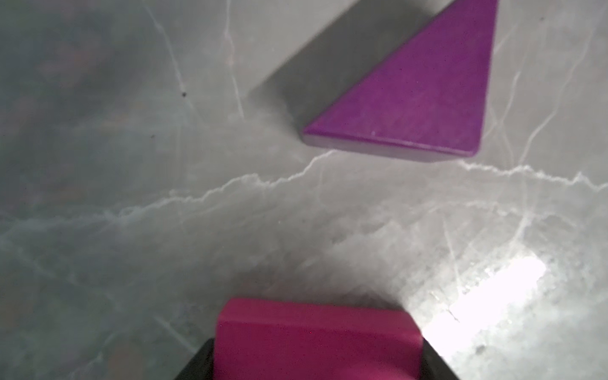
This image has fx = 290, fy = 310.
depth of the surface at x=416, y=113 - 6.9 centimeters
the surface at x=89, y=124 distance from viewpoint - 10.0 centimeters
camera-to-magenta block at x=317, y=373 distance - 8.2 centimeters
measured depth of the surface at x=448, y=333 - 9.6 centimeters
farther from lens, the surface at x=510, y=220 or the purple wedge at x=419, y=86 - the surface at x=510, y=220
the purple wedge at x=419, y=86 to the magenta block at x=317, y=373 dist - 7.8 centimeters
depth of the surface at x=594, y=274 - 9.2 centimeters
the surface at x=157, y=155 distance from lens - 9.9 centimeters
